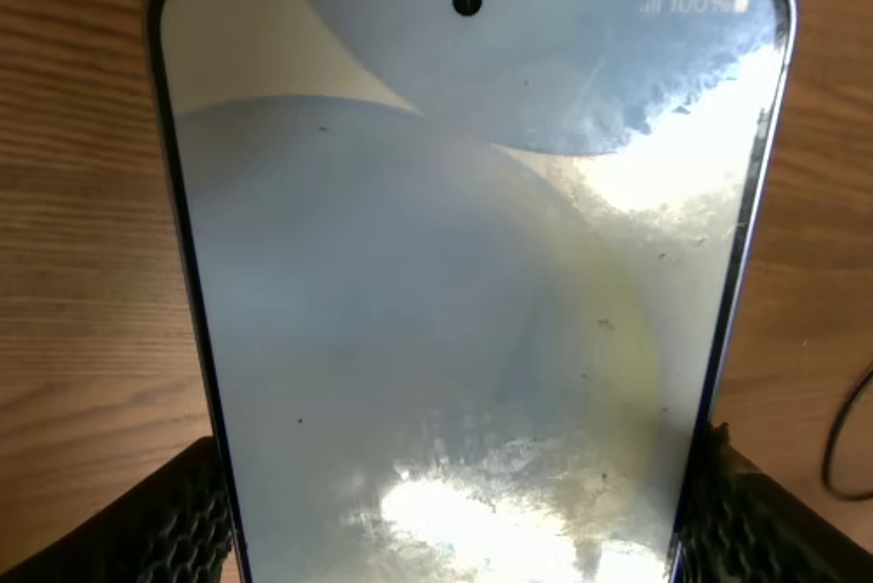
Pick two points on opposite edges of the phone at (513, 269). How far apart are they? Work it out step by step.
Actual size ≈ 7.7 cm
Endpoints: (185, 269), (741, 269)
Size in pixels = 741 - 185 = 556 px
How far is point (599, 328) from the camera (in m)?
0.081
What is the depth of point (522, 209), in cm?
7.5
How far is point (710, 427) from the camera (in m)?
0.087
